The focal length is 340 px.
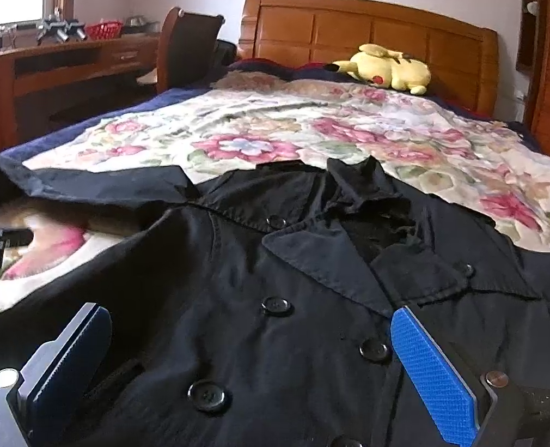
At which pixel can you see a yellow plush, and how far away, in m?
(385,66), 1.324 m

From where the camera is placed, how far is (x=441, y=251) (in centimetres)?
34.1

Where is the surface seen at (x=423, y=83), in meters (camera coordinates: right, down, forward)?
(0.673, -0.609, 1.298)

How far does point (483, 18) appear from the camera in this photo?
51.22 inches

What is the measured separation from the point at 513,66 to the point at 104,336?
2.080 m

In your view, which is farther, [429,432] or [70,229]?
[70,229]

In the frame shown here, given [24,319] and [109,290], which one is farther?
[109,290]

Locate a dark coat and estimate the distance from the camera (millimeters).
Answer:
(281, 329), 243 millimeters

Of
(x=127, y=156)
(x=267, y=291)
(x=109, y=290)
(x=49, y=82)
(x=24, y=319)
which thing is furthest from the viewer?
(x=49, y=82)

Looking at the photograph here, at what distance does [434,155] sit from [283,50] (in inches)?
46.41

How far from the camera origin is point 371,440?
16.1 centimetres

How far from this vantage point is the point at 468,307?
269mm

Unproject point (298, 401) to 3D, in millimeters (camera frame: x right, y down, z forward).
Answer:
(16, 109, 186)

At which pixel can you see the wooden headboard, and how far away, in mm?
[362, 30], 1463 mm

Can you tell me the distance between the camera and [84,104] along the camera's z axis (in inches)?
49.64

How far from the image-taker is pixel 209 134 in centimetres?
68.4

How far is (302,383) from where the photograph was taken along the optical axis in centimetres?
20.0

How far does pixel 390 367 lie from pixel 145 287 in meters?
0.194

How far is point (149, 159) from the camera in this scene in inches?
20.92

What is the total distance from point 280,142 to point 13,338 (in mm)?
595
